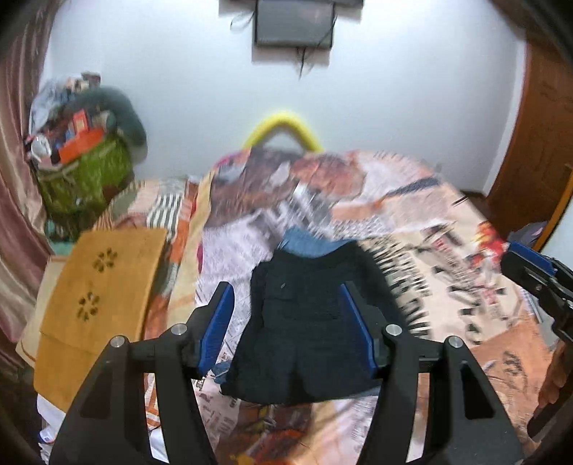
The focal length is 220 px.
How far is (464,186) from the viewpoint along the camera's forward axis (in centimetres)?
163.1

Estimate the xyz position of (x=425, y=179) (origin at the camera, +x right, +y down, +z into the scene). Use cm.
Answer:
(38.8, -14.8, 52.2)

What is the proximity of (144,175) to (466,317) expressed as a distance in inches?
67.71

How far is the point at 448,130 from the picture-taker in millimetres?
1241

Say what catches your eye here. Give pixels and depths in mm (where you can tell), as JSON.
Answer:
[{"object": "green bag", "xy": [83, 171]}, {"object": "mustard-yellow cushion", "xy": [101, 283], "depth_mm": 371}, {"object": "wooden door", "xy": [539, 142]}, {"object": "printed bedspread", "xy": [448, 250], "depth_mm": 433}, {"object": "yellow curved bar", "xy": [281, 124], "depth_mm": 1189}]

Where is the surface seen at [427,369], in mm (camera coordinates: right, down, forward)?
(55, 54, 62)

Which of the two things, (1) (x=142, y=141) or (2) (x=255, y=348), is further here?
(1) (x=142, y=141)

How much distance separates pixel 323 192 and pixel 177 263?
1.394 feet

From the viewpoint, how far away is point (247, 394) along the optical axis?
0.745 ft

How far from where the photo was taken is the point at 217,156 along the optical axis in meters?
1.28

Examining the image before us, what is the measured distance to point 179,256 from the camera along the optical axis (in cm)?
55.9

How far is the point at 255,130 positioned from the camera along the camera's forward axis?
1196 millimetres

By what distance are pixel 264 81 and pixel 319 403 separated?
1321 millimetres

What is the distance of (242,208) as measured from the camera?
0.49 meters

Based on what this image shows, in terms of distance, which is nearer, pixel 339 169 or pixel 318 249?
pixel 318 249

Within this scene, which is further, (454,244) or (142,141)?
(142,141)

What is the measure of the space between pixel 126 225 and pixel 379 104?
4.714 ft

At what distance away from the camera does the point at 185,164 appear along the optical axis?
1283mm
